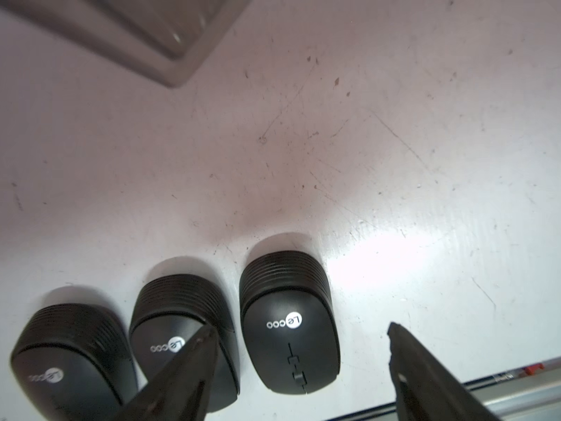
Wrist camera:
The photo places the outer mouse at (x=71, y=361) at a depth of 156 millimeters.
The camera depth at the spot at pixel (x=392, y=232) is 153 millimeters.
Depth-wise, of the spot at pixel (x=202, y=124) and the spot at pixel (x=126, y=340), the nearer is the spot at pixel (x=202, y=124).
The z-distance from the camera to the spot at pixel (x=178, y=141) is 153 millimeters.
